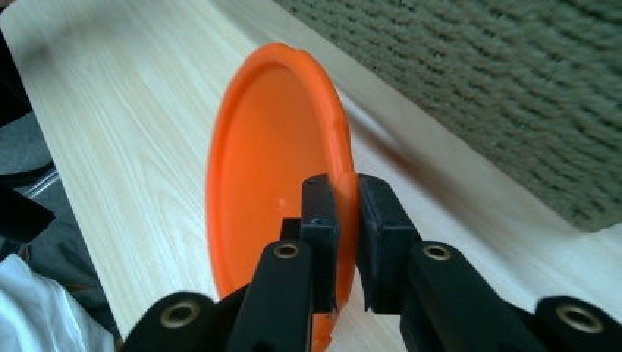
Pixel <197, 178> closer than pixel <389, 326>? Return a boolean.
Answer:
false
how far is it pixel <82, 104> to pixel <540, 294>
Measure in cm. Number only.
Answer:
39.4
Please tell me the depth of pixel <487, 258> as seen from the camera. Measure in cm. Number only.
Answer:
17.4
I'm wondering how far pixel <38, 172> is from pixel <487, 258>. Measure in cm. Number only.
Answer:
158.5
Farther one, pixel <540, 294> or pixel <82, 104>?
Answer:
pixel <82, 104>
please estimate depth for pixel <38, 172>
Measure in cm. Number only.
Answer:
124.5
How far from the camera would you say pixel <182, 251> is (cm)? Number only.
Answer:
22.1
